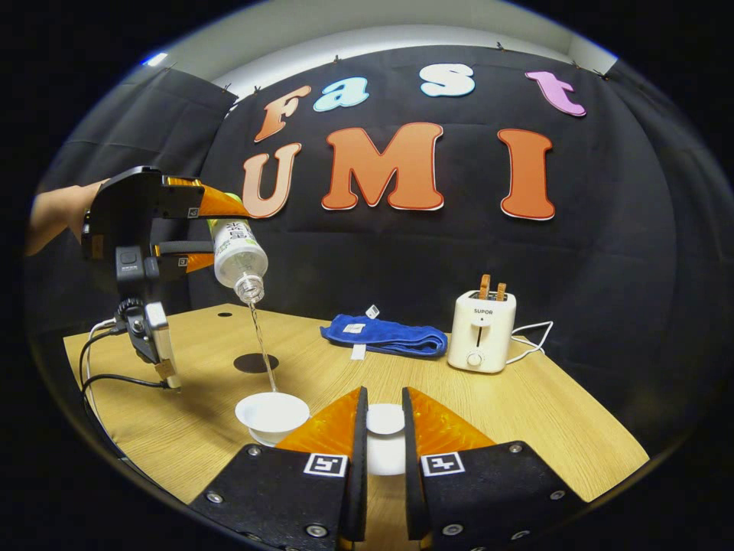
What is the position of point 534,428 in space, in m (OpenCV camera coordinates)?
(0.219, 0.230, 0.205)

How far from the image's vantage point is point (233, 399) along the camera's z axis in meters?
0.293

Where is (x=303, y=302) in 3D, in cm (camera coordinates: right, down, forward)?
(-21.5, 10.2, 79.8)

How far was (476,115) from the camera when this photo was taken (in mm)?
507

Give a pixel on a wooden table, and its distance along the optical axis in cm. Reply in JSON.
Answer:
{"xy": [548, 406], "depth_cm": 24.3}

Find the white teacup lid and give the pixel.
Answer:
[387, 418]

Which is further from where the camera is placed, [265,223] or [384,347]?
[265,223]

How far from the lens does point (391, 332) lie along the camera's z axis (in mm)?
594

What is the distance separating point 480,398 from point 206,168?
1468mm

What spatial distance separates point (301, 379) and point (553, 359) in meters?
0.639

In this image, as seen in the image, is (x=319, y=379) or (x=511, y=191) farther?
(x=511, y=191)

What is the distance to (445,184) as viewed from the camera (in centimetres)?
57.2

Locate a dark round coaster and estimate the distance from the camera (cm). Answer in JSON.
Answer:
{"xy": [255, 362], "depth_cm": 44.2}

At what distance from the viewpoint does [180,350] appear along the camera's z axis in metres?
0.437

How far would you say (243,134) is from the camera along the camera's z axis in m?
0.868

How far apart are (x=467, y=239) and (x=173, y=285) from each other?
1156 mm

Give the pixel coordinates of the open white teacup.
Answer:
(271, 415)

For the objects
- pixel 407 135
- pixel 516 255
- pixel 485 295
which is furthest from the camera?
pixel 407 135

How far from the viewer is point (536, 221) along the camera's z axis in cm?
48.7

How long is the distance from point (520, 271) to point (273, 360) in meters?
0.628

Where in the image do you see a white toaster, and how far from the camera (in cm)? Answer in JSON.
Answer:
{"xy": [481, 331], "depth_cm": 39.6}

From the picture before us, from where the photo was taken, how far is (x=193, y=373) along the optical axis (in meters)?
0.348

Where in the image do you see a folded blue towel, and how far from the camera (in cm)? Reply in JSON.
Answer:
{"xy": [385, 334], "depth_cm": 58.3}
